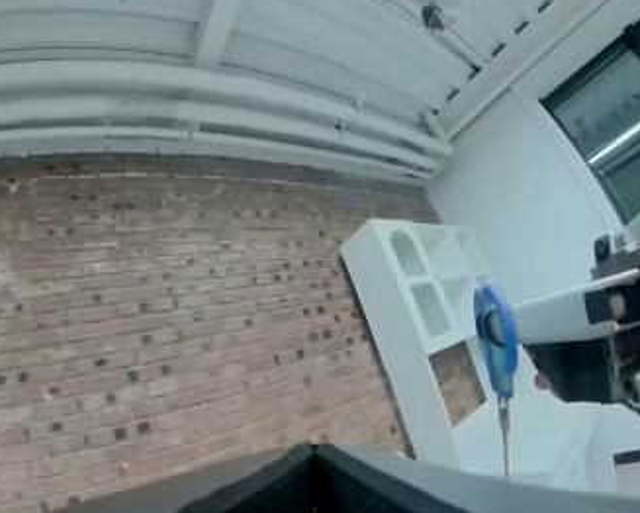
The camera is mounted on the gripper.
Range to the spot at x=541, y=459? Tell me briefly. Looks like 98cm.
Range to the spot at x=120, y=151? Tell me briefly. Looks like 124cm.
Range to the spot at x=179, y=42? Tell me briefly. Looks like 122cm.
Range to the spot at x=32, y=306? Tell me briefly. Looks like 75cm.
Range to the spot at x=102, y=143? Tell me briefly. Looks like 118cm.
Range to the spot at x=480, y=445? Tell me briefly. Looks like 112cm.
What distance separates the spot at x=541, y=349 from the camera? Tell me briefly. About 17cm.
